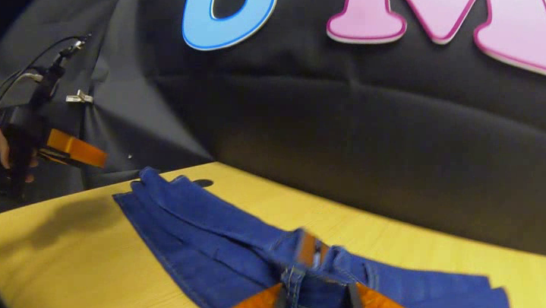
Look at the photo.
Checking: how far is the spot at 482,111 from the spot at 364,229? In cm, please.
28 centimetres
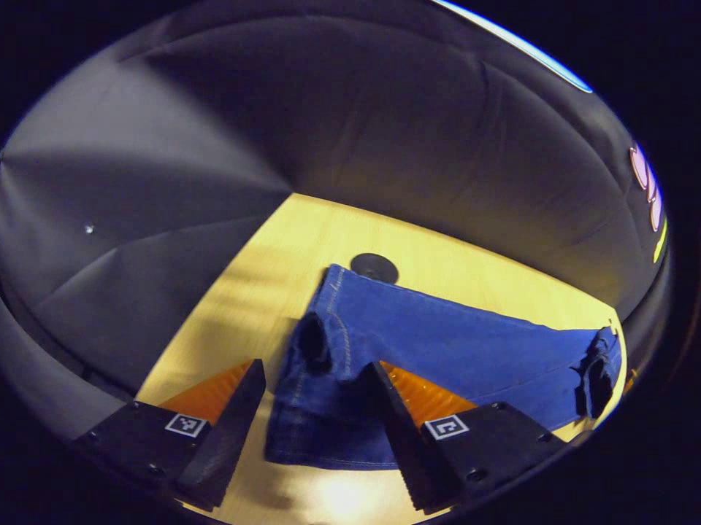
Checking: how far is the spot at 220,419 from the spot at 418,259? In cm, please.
27 centimetres
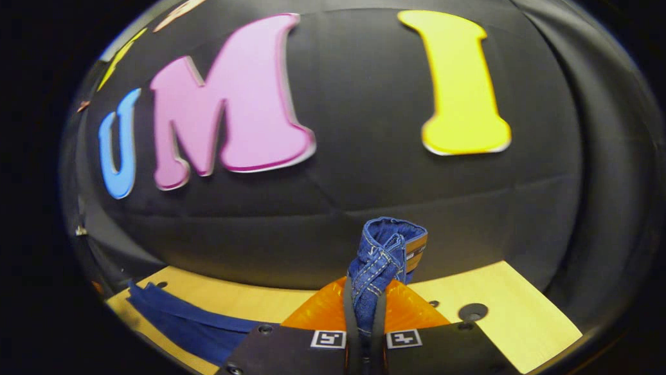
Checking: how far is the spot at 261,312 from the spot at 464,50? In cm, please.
70 centimetres
